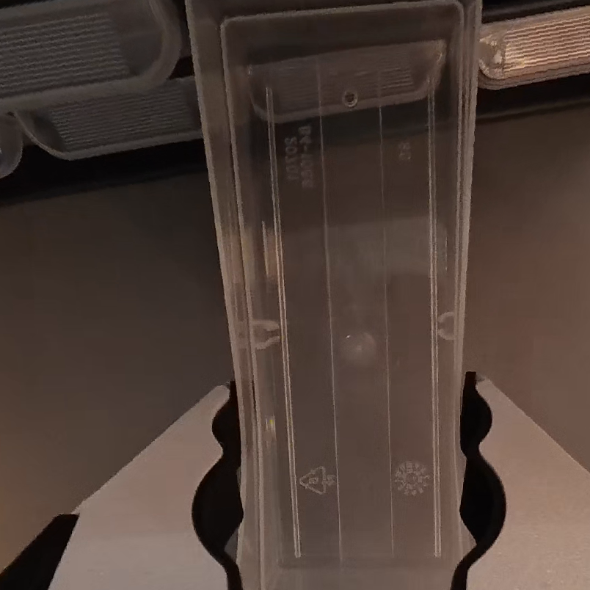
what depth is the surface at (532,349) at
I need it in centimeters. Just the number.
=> 21.9
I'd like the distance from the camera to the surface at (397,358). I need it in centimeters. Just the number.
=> 15.6
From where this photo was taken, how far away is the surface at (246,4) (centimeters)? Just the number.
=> 13.8
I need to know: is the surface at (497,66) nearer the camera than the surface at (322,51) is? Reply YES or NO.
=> NO
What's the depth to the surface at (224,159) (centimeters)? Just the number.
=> 14.4
